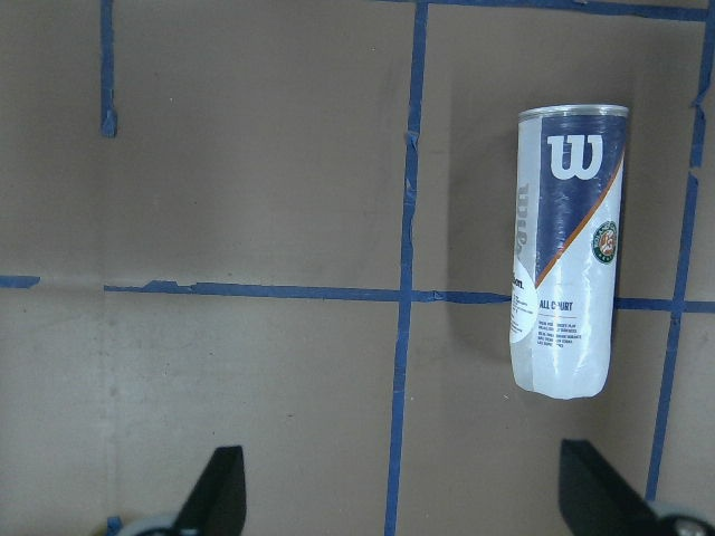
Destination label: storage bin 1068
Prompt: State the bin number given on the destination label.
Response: 1068

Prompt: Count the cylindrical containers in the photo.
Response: One

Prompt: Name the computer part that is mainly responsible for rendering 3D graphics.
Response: The graphics processing unit (GPU)

Prompt: Camera-to-tube at x=566, y=251 range? In cm, please.
Response: 36.9 centimetres

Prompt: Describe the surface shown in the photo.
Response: It is a flat brown surface marked with strips of blue tape.

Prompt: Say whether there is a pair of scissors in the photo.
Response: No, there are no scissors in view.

